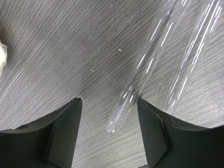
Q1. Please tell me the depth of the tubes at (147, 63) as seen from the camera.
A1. 5.0 inches

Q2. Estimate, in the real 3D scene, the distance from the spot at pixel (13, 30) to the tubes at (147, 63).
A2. 4.9 inches

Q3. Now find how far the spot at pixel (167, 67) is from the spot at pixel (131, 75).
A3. 1.3 inches

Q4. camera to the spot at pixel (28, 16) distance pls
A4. 4.5 inches

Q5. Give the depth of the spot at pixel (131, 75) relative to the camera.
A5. 5.3 inches

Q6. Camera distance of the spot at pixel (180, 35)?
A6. 4.4 inches

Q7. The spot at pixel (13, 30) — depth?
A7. 4.8 inches

